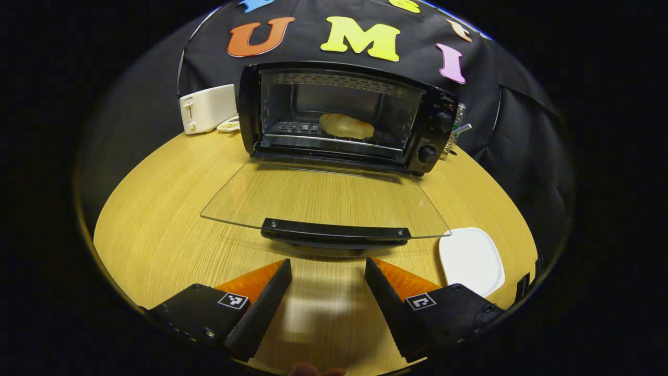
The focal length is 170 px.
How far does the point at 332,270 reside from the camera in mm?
138

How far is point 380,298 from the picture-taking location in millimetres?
94

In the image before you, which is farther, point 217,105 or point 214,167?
point 217,105

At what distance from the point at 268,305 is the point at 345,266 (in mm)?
85

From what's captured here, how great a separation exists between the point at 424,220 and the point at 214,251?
0.245 metres

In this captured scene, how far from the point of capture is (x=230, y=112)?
16.97 inches

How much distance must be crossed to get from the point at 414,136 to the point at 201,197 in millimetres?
316

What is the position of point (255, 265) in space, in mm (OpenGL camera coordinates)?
(-70, -75, -126)

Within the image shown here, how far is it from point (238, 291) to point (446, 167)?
43.9 centimetres

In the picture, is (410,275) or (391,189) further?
(391,189)

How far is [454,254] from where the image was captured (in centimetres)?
14.0

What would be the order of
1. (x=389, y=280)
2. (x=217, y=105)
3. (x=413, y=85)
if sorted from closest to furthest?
(x=389, y=280), (x=413, y=85), (x=217, y=105)

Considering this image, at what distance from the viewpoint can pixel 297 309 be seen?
103 mm

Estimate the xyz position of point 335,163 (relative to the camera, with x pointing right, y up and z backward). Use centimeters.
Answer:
(0.4, 4.9, -24.5)

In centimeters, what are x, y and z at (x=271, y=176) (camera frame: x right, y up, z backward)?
(-9.0, 2.6, -23.0)

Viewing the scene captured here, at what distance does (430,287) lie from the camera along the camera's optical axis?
7.9 cm

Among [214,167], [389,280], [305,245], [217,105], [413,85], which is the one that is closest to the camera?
[389,280]

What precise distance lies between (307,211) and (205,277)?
0.140 meters

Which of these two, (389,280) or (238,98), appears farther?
(238,98)

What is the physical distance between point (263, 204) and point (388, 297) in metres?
0.167

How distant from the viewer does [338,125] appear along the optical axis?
0.259 metres

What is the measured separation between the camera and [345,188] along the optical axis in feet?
0.741

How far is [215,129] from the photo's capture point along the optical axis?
1.217 ft
